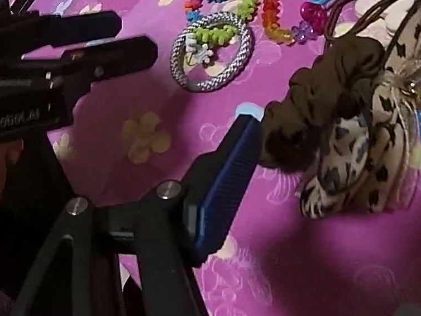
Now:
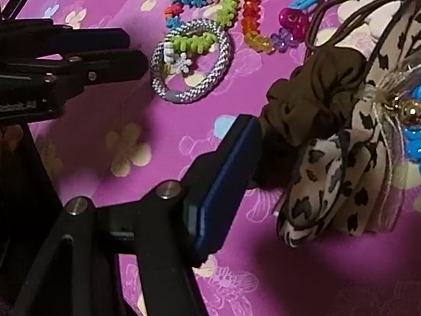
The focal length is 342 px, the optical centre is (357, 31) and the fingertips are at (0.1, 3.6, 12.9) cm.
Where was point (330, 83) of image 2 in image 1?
[351, 70]
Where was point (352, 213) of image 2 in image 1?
[373, 189]
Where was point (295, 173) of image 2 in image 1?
[323, 147]
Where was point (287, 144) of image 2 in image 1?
[310, 125]
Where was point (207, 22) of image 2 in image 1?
[228, 15]
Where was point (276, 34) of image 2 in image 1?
[296, 26]
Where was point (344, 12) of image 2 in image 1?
[361, 7]
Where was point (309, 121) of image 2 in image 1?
[332, 103]
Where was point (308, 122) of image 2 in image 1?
[332, 104]
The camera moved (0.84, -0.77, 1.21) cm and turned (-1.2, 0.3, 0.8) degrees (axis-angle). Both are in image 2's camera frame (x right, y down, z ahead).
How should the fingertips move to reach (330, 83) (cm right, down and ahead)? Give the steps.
Same point in image 1: (351, 70)
Lens distortion: small
Corrected for the turn = (351, 70) rotated by (1.2, -0.3, -0.8) degrees = (350, 63)
Parallax in x = 350 - 330 = 20 px
Pixels from centre = 350 - 357 = -7 px
Depth = (focal length * move right - pixels from centre * move ahead) / parallax = (342 * 0.84 - (-7) * 1.21) / 20 = (287.28 - (-8.47)) / 20 = 295.75 / 20 = 14.8 cm
Right of the camera = (x - centre x) * depth / focal length = (330 - 357) * 14.8 / 342 = -1.2 cm
Down from the camera = (y - centre y) * depth / focal length = (83 - 31) * 14.8 / 342 = 2.3 cm
From the fingertips = (right, down, depth) - fingertips = (-1.2, 2.3, 14.8) - (0.1, 3.6, 12.9) = (-1.3, -1.3, 1.9) cm
Between the fingers? no
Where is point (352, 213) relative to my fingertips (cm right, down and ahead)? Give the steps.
Same point in image 1: (373, 189)
Lens distortion: too large to triangulate
Depth by eye ≈ 11.5 cm
Right of the camera ≈ -0.2 cm
Down from the camera ≈ 6.8 cm
From the fingertips = (right, down, depth) - fingertips = (-0.2, 6.8, 11.5) - (0.1, 3.6, 12.9) = (-0.3, 3.2, -1.4) cm
Between the fingers? no
